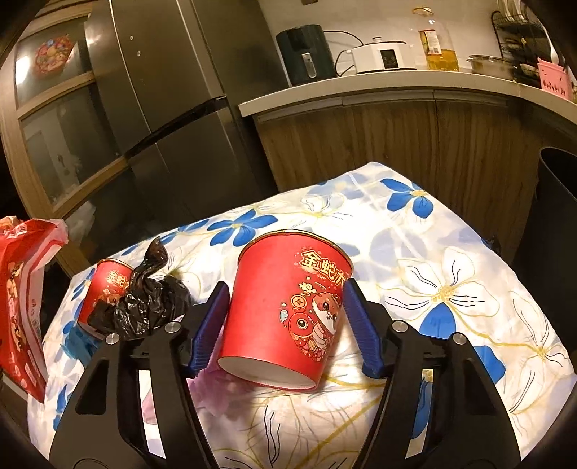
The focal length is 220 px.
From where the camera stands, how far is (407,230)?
0.669ft

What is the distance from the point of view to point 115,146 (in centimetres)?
90.0

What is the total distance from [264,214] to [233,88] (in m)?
0.585

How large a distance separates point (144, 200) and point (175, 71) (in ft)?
2.522

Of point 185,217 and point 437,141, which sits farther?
point 185,217

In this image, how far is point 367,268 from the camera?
18.0cm

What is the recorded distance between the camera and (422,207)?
22.3 centimetres

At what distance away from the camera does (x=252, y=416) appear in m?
0.094

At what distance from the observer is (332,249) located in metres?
0.135

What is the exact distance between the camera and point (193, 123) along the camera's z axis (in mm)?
628

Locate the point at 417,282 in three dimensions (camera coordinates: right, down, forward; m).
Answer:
(0.106, 0.042, 0.150)

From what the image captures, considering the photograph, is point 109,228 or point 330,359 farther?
point 109,228

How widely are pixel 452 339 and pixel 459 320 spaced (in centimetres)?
7.8

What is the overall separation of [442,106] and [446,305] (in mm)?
633

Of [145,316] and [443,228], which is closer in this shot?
[145,316]

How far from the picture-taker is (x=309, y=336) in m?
0.093

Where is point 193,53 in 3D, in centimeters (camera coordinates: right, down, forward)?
(-28.1, -53.2, 46.0)
